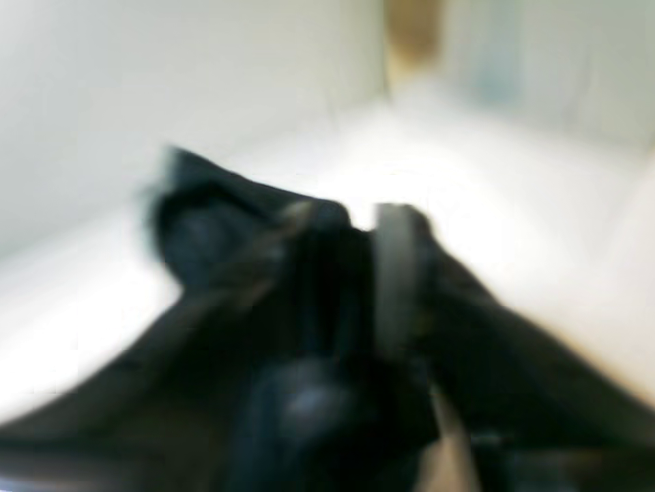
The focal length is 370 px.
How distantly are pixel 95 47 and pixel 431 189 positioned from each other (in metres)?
0.381

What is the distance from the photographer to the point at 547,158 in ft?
1.330

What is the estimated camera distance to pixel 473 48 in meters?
0.486

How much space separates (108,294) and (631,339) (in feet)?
1.706

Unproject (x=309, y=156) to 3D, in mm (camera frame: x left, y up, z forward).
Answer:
(23, 121, 503)

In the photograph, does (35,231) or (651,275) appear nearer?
(651,275)

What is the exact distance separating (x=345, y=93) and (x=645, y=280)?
41.6 cm

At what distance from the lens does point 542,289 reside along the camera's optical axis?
32.0 centimetres

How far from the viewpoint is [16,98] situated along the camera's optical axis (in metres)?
0.394

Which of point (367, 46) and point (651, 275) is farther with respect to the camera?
point (367, 46)

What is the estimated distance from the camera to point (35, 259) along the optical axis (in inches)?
20.11

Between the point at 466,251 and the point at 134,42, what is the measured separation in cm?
40.5

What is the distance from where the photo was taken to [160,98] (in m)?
0.447

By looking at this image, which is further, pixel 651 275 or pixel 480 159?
pixel 480 159

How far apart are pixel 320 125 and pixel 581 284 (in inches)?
15.11

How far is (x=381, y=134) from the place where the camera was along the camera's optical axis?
1.629 feet

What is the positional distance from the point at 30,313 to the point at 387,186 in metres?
0.450

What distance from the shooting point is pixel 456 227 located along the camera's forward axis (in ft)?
1.251

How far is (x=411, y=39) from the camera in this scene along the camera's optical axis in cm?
56.5

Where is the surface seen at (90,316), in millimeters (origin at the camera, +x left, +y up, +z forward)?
(265, -79, 428)

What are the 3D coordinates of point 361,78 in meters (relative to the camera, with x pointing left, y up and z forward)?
(-0.049, 0.236, 0.522)
